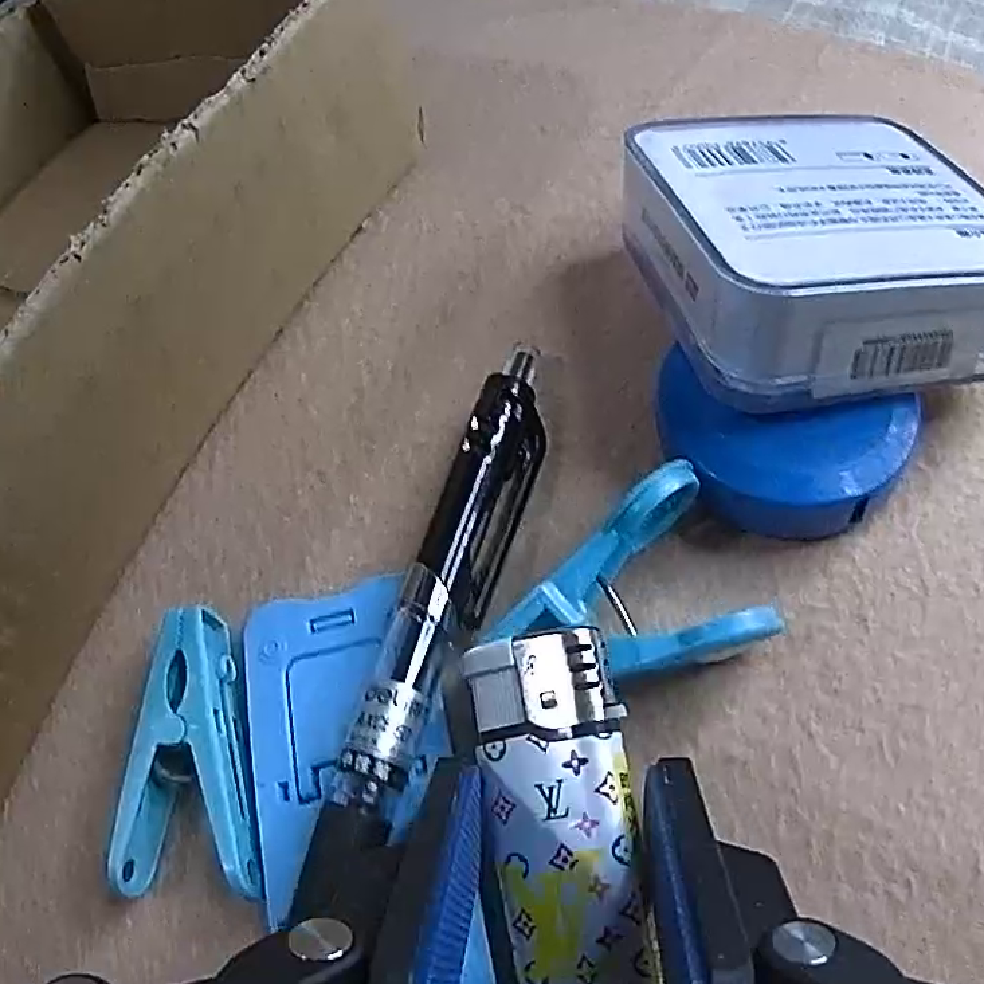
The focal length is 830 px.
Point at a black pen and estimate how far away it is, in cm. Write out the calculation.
Location: (447, 591)
Edge pixels: (412, 568), (491, 599)
Span in pixels = sqrt((491 - 412)^2 + (599 - 568)^2) = 85 px
True span ≈ 1.4 cm
Depth = focal length * true span / span in pixels = 830 * 1.4 / 85 = 13.7 cm
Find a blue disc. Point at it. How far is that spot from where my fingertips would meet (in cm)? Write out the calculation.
Where the fingertips would meet: pixel (568, 797), depth ≈ 12.9 cm
Blue disc: pixel (791, 477), depth ≈ 13.6 cm
Forward = object depth - fingertip depth = 13.6 - 12.9 = 0.7 cm
Right of the fingertips ≈ 3.8 cm
Down from the fingertips ≈ -5.2 cm
Straight-line distance = sqrt(forward^2 + right^2 + down^2) = sqrt(0.7^2 + 3.8^2 + (-5.2)^2) = 6.5 cm
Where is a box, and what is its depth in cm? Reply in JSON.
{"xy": [820, 258], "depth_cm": 12.2}
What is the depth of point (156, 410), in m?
0.146
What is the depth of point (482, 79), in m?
0.215
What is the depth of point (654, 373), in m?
0.164
